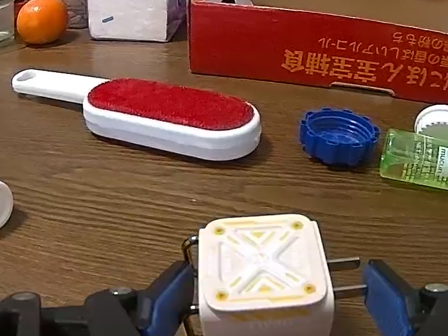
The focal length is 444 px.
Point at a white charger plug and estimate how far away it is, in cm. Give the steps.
Position in the image: (264, 287)
Edge pixels: (197, 289), (332, 280)
Span in the image = sqrt((332 - 197)^2 + (289 - 280)^2) = 135 px
Physical span: about 4.1 cm
Distance from the camera = focal length * physical span / span in the image = 444 * 4.1 / 135 = 13.5 cm
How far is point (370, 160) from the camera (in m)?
0.30
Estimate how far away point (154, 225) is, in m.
0.23
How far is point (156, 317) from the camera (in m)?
0.10
